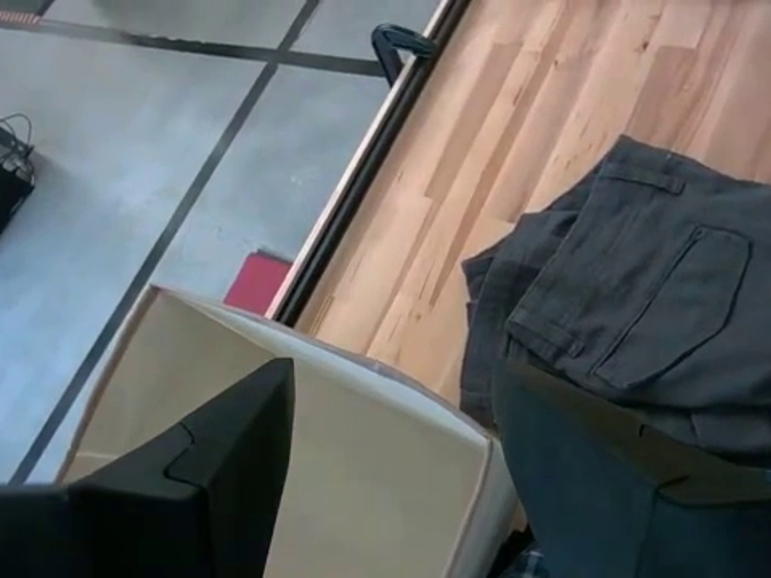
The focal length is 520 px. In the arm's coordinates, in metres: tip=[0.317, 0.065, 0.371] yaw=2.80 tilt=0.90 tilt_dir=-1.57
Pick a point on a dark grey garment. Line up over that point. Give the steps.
Dark grey garment: pixel (669, 288)
Where the gripper would land: (555, 516)
Gap right in the picture ~ 0.112 m
Gap up in the picture ~ 0.147 m
Picture right, in the arm's axes = (cos(yaw), sin(yaw)) = (cos(2.80), sin(2.80)) = (-0.942, 0.335)
Picture up, in the arm's axes = (-sin(yaw), cos(yaw)) = (-0.335, -0.942)
Move = gap right * picture right + gap up * picture up = 0.112 * (-0.942, 0.335) + 0.147 * (-0.335, -0.942) = (-0.155, -0.101) m
New position = tip + move = (0.317, 0.065) + (-0.155, -0.101) = (0.162, -0.036) m
Length of the move = sqrt((-0.155)**2 + (-0.101)**2) = 0.185 m
Lined up already (within 0.02 m)? 0.185 >= 0.02, so no
